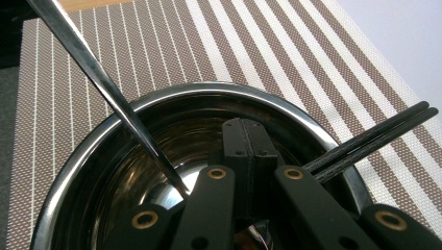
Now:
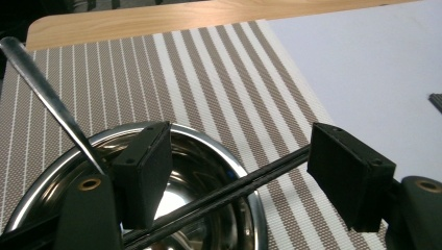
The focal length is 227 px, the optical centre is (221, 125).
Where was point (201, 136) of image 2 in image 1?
[271, 99]
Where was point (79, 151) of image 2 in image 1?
[119, 119]
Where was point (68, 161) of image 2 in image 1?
[105, 132]
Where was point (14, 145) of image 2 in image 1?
[38, 120]
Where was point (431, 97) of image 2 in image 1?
out of view
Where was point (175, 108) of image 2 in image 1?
[217, 75]
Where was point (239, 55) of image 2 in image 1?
[285, 13]
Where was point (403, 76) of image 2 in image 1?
out of view
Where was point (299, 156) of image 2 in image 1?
[407, 121]
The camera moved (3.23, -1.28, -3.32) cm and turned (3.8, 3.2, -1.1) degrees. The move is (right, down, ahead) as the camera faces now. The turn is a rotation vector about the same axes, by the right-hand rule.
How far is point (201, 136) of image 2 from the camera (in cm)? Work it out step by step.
Same point in image 1: (271, 99)
Lens distortion: small
With the camera's turn undone = (271, 99) rotated by (-3.8, -3.2, 1.1) degrees = (258, 115)
Disparity in x = 258 - 201 = 57 px
Pixels from centre = 258 - 221 = 37 px
Depth = (focal length × move right - pixels from centre × move ahead) / disparity = (227 × 3.23 - 37 × (-3.32)) / 57 = (733.21 - (-122.84)) / 57 = 856.05 / 57 = 15.0 cm
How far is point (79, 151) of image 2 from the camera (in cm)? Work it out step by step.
Same point in image 1: (119, 119)
Lens distortion: small
With the camera's turn undone = (119, 119) rotated by (-3.8, -3.2, 1.1) degrees = (103, 132)
Disparity in x = 103 - 79 = 24 px
Pixels from centre = 103 - 221 = -118 px
Depth = (focal length × move right - pixels from centre × move ahead) / disparity = (227 × 3.23 - (-118) × (-3.32)) / 24 = (733.21 - 391.76) / 24 = 341.45 / 24 = 14.2 cm
